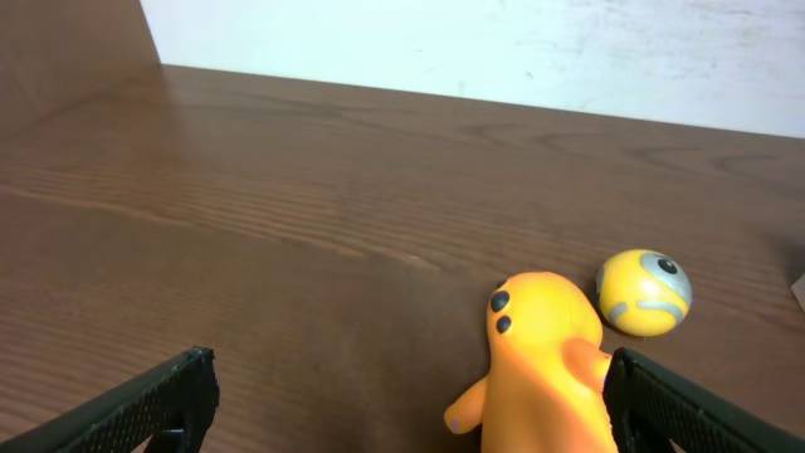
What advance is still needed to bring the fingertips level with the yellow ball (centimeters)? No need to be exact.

14 centimeters.

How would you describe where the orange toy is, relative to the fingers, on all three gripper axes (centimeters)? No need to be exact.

6 centimeters to the right, 8 centimeters down, 6 centimeters forward.

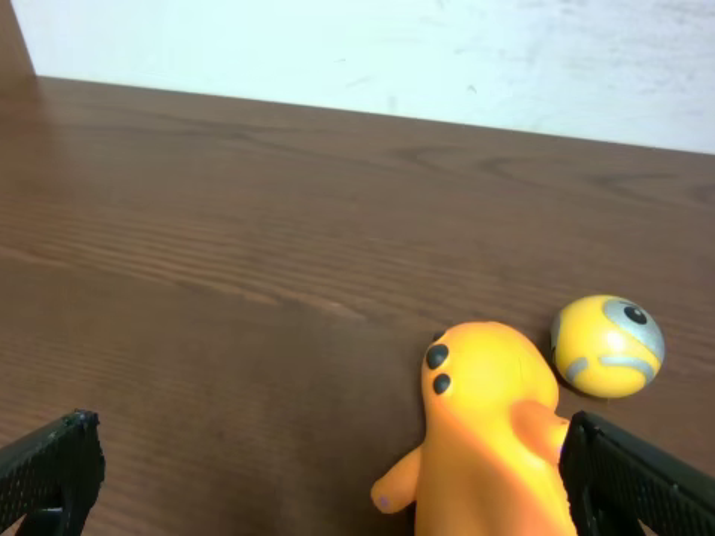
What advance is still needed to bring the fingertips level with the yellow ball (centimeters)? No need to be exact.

14 centimeters.

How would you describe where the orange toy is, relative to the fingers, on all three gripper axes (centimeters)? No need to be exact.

6 centimeters to the right, 8 centimeters down, 6 centimeters forward.

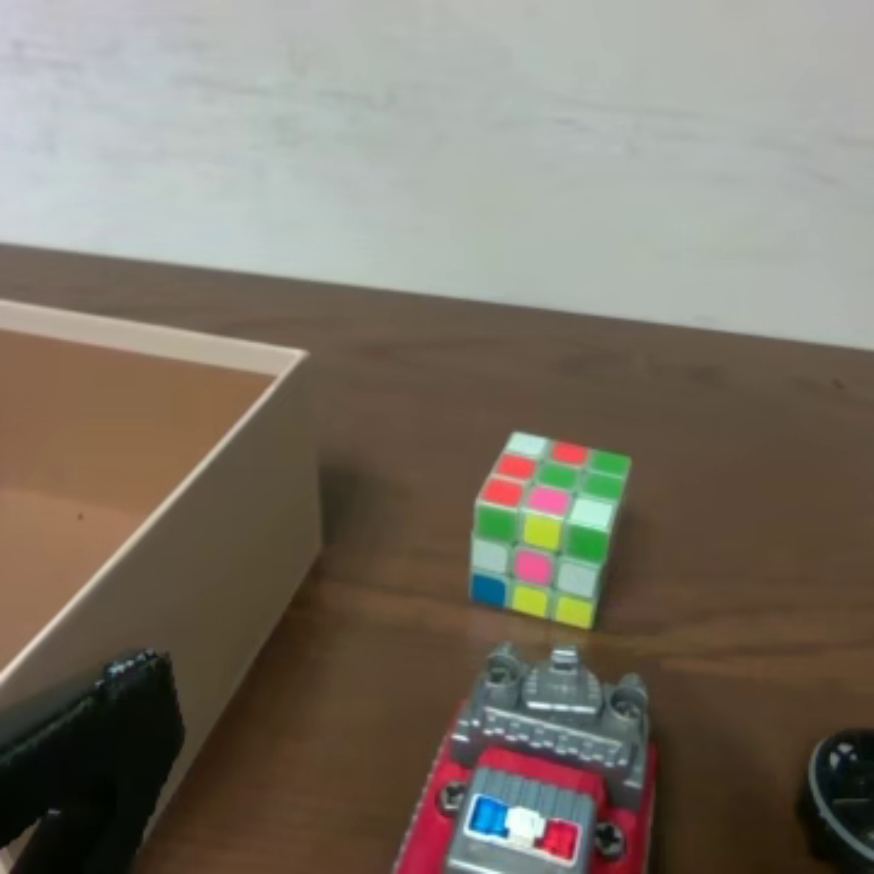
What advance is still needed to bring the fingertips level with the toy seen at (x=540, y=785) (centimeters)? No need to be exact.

6 centimeters.

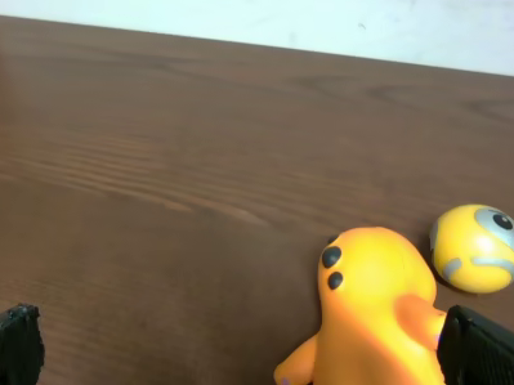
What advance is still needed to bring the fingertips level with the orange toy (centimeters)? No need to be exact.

6 centimeters.

